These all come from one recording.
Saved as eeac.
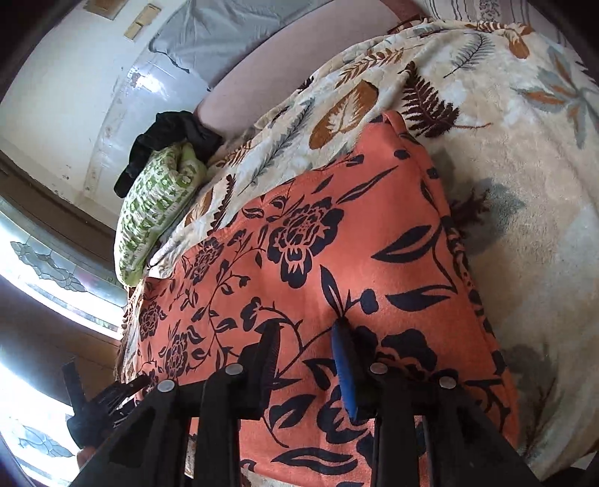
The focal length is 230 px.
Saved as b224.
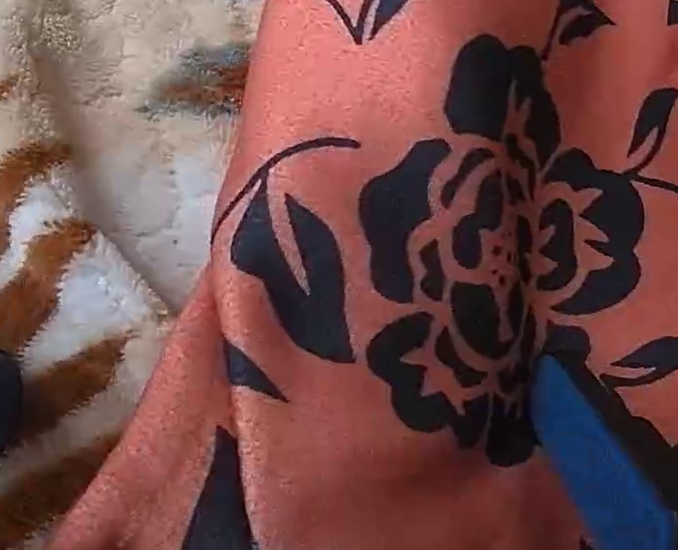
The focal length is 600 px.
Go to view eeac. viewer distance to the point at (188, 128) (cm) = 54.7
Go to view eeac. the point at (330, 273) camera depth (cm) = 12.9
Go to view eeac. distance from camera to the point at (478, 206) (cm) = 11.6
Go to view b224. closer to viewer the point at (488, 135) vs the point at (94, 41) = point at (488, 135)
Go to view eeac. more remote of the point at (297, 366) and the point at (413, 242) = point at (297, 366)
